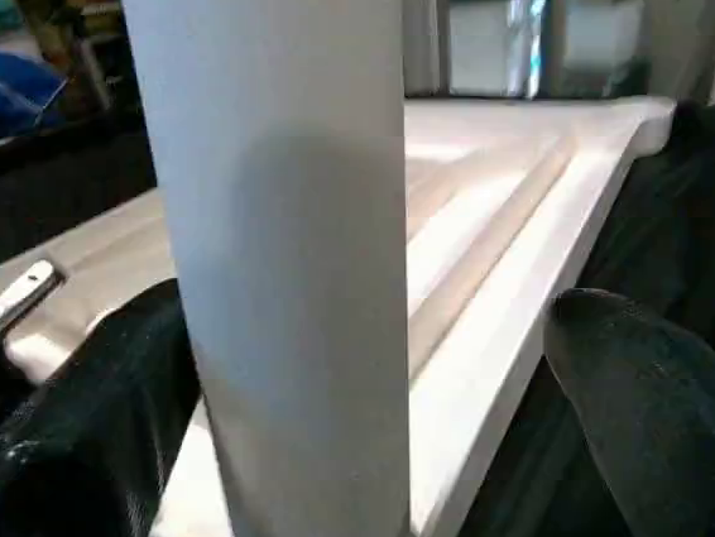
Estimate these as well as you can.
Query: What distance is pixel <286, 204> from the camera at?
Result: The camera sees pixel <286, 204> at a depth of 67 mm.
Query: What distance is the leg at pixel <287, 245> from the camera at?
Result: The camera sees the leg at pixel <287, 245> at a depth of 69 mm.
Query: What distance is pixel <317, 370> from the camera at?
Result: The camera sees pixel <317, 370> at a depth of 78 mm.
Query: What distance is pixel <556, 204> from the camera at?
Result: The camera sees pixel <556, 204> at a depth of 343 mm.
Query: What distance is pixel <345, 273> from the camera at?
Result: The camera sees pixel <345, 273> at a depth of 73 mm.
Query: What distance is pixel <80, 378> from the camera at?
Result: The camera sees pixel <80, 378> at a depth of 65 mm.
